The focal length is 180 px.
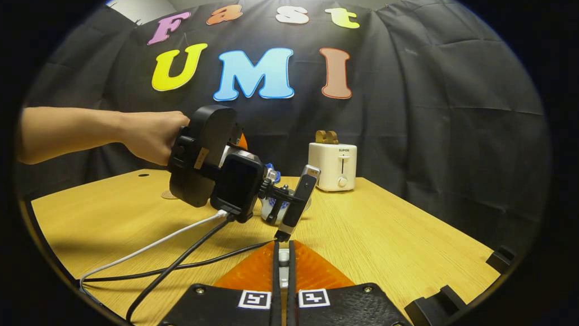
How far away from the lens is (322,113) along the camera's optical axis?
2.482 feet

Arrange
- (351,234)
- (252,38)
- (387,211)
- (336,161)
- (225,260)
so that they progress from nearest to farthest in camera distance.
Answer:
(225,260) < (351,234) < (387,211) < (336,161) < (252,38)

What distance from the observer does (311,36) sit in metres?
0.69

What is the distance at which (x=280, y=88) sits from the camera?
0.72 m

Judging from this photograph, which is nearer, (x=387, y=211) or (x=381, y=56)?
(x=387, y=211)

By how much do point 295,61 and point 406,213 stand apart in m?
0.79

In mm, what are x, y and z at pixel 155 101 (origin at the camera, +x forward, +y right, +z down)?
(647, -649, -347)

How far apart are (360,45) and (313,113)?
21.91 inches

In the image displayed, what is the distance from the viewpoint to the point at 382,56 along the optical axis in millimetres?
704

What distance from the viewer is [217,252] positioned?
0.22 m

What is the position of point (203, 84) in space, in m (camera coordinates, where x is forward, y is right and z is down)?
(0.673, -0.381, -0.405)

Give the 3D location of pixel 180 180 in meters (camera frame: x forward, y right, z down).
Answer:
(0.158, -0.110, 0.020)

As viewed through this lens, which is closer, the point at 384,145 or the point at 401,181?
the point at 401,181

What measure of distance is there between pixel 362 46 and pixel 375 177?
2.599 feet

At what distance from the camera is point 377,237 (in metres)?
0.27

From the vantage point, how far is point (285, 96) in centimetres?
72.4

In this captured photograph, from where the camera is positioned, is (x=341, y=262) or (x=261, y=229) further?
(x=261, y=229)

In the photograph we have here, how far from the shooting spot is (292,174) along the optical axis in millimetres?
786

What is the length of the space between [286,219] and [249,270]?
117mm

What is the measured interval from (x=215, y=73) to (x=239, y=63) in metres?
0.12

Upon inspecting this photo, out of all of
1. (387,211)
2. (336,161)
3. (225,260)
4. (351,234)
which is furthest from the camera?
(336,161)

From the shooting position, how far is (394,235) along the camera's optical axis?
0.27 m

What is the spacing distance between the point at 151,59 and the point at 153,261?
1.08 m
